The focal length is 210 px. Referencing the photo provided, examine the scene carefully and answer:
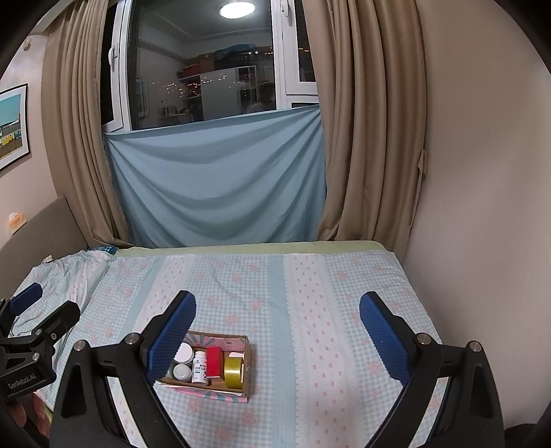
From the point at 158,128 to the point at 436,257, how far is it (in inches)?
61.22

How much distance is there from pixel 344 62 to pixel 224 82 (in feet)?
2.029

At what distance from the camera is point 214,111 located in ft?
3.168

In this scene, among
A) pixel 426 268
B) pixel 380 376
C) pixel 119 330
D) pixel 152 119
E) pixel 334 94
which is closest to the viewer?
pixel 380 376

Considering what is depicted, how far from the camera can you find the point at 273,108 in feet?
3.181

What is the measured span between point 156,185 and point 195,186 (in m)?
0.251

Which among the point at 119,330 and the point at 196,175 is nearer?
the point at 119,330

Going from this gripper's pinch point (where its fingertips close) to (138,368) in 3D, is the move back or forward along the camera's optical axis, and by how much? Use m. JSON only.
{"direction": "back", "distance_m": 0.080}

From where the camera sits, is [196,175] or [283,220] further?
[283,220]

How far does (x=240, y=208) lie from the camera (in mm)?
1168

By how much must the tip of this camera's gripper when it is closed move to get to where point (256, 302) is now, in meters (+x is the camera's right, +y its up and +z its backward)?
(-0.071, -0.211, -0.602)

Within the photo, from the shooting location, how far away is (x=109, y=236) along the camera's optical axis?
101.3cm

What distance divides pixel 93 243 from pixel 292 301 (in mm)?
1270

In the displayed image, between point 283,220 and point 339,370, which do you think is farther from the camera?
point 283,220

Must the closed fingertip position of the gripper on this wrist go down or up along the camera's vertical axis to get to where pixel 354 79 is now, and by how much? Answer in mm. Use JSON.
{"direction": "up", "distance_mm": 698}

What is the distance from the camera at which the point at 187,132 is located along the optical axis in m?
0.936

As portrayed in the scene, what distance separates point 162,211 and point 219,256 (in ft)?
1.757

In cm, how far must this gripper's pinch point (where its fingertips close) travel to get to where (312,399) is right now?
51.0

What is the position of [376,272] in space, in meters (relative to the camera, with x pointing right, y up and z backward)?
(0.422, -0.161, -0.804)

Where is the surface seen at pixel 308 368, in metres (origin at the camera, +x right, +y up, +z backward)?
(0.094, -0.385, -0.511)

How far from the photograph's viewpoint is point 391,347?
0.070 meters

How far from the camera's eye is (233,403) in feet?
1.384

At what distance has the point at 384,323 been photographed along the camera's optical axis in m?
0.080

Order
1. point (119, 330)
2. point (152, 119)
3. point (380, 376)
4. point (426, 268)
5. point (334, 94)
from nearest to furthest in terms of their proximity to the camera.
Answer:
point (380, 376), point (119, 330), point (334, 94), point (426, 268), point (152, 119)

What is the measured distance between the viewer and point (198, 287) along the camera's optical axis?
31.46 inches

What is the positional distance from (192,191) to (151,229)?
0.430 m

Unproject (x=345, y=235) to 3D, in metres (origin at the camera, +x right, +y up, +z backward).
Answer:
(0.353, -0.007, -1.031)
